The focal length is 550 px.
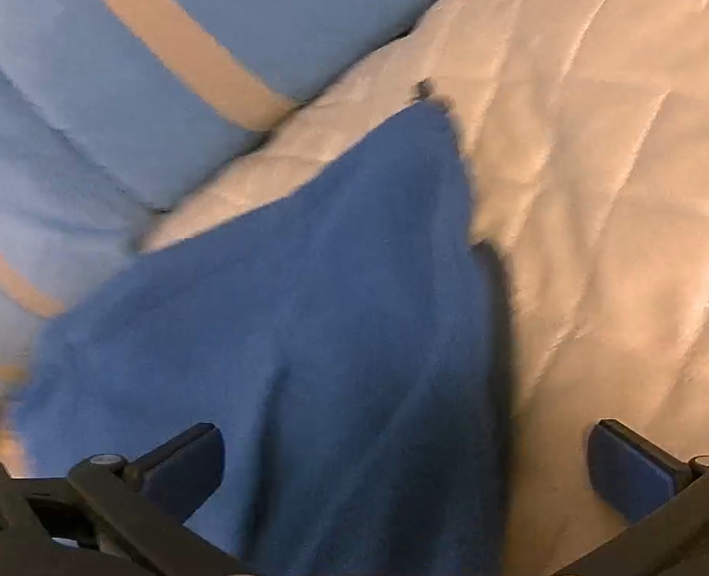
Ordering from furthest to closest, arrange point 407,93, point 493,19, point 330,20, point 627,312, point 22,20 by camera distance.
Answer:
point 22,20 > point 330,20 > point 407,93 > point 493,19 > point 627,312

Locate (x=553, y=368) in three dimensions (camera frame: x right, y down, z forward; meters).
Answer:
(0.063, 0.026, 0.170)

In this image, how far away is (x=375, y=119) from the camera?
0.318 m

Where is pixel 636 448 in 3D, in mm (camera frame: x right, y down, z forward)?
(56, 32, 98)

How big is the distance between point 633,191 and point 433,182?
78mm

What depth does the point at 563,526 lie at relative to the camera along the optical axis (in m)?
0.144

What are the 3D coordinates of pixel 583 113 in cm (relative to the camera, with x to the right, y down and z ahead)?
(8.6, -6.7, 19.4)

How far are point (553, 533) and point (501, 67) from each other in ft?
0.648

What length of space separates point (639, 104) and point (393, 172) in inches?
3.86

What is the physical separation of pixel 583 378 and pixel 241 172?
35.2 cm

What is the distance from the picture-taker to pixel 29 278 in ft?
1.922

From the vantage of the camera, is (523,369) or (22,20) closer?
(523,369)

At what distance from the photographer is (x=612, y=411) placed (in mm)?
147

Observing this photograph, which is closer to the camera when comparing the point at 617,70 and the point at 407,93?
the point at 617,70

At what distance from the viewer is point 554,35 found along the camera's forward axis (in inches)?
8.50

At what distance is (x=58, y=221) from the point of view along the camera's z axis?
529mm

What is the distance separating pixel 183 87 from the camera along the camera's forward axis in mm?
397

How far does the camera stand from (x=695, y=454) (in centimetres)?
12.2

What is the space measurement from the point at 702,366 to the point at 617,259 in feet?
0.155

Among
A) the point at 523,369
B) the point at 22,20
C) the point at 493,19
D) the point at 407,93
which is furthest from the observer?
the point at 22,20

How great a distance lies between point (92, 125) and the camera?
45.1 centimetres

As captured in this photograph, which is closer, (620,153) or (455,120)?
(620,153)

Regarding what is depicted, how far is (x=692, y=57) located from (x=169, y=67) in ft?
1.162
